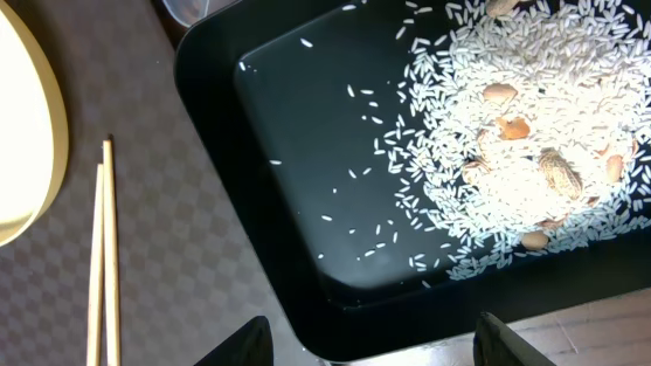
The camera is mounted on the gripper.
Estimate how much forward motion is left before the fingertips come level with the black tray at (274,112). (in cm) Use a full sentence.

Projected onto the approach axis, the distance from the fingertips to the black tray comes to 14.9 centimetres.

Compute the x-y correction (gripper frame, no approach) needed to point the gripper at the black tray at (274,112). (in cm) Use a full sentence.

The in-plane displacement from the gripper axis to the black tray at (274,112) amounts to 5.4 centimetres left and 3.1 centimetres up.

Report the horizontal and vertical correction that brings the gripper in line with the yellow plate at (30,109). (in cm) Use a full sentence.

To face the yellow plate head-on, the hand should translate 21.6 centimetres left and 2.9 centimetres up.

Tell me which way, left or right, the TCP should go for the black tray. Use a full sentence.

Aligning the TCP with the black tray requires a shift to the left.

